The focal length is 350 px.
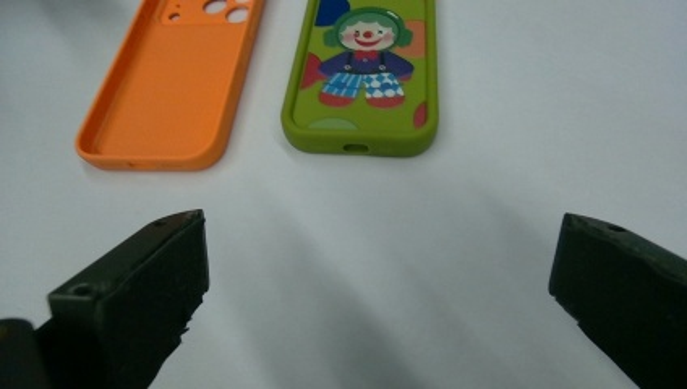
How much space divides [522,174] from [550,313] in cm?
6.1

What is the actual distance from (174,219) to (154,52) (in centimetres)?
18.3

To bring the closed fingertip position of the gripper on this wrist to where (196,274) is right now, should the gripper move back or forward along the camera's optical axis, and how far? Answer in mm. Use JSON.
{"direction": "back", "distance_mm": 31}

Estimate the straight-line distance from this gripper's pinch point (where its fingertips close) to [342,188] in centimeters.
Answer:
5.3

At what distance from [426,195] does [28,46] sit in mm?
282

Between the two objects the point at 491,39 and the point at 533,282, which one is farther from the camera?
the point at 491,39

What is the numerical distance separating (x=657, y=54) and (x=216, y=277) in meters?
0.247

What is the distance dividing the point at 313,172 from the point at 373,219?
0.038 metres

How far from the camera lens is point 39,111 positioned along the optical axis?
0.208 m

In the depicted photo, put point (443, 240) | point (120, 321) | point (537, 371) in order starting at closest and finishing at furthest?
point (120, 321)
point (537, 371)
point (443, 240)

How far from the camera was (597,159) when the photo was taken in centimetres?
15.8

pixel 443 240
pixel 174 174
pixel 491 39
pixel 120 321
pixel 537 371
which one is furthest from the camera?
pixel 491 39

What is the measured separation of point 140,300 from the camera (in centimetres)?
6.3

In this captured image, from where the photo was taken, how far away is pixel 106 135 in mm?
190

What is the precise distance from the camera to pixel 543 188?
0.154 metres

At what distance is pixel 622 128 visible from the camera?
0.165 m

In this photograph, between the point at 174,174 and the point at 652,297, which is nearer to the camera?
the point at 652,297

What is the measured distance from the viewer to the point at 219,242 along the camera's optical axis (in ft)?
0.516

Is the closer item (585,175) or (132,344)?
(132,344)

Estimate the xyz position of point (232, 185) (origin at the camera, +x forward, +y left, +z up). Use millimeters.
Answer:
(170, 54, 4)

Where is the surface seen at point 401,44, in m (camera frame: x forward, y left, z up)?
(0.188, -0.031, 0.080)

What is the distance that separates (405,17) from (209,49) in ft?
0.390

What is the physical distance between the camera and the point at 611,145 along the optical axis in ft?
0.529

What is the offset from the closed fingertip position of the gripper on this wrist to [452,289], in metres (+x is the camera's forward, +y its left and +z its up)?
(0.026, -0.034, -0.031)

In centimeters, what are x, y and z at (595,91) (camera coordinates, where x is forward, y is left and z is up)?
(17.6, -12.7, 5.2)

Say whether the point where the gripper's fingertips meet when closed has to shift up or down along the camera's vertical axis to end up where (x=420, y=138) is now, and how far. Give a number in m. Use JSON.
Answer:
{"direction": "up", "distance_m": 0.032}

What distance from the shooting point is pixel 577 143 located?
0.163 m
